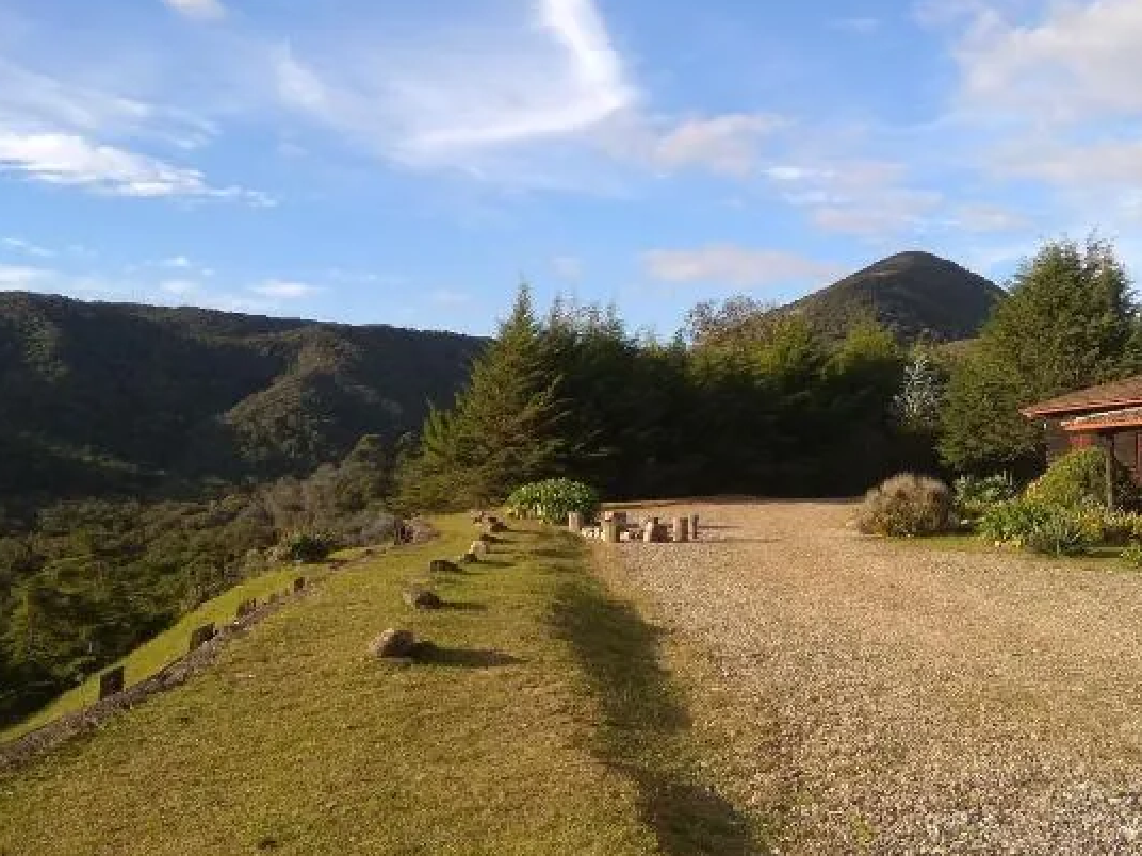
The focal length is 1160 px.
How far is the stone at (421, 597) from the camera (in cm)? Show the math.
Opposite edges: (403, 598), (442, 599)
True size ~ 35.9 cm
Apparent size = sqrt((442 - 403)**2 + (599 - 598)**2) = 39 px
Distance from the camera = focal length * true size / apparent size = 1160 * 35.9 / 39 = 1067.8 cm
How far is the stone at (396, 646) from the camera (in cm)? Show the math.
Opposite edges: (369, 644), (418, 644)
True size ~ 35.1 cm
Apparent size = 418 - 369 = 49 px
Distance from the camera = focal length * true size / apparent size = 1160 * 35.1 / 49 = 830.9 cm
